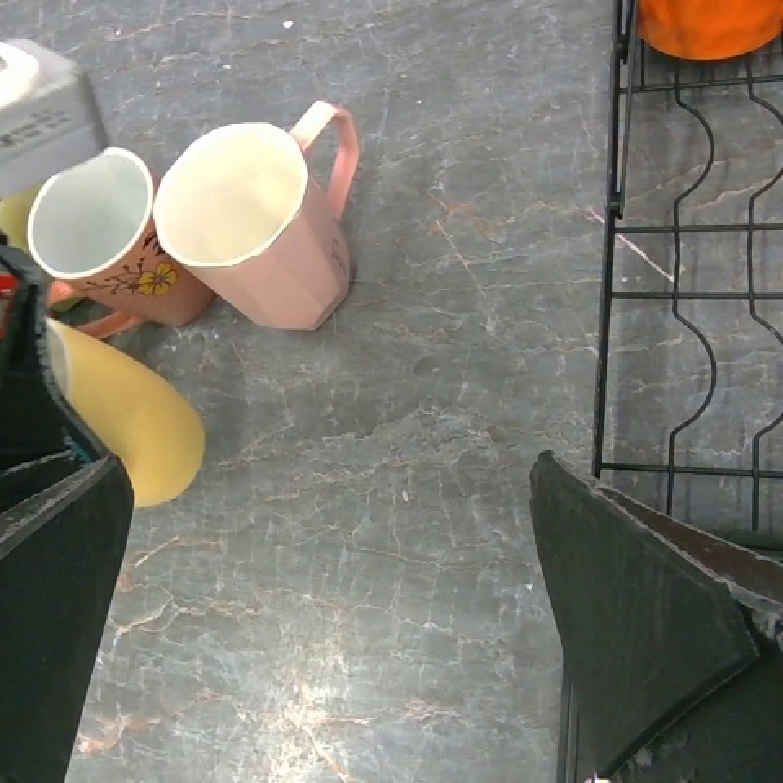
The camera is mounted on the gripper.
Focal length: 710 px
How far must you still advance to be level with the peach-handled mug @ (245, 211)?
Options: 11 cm | 24 cm
Answer: 24 cm
right of the claw: the peach-handled mug @ (245, 211)?
Options: Yes | No
Answer: No
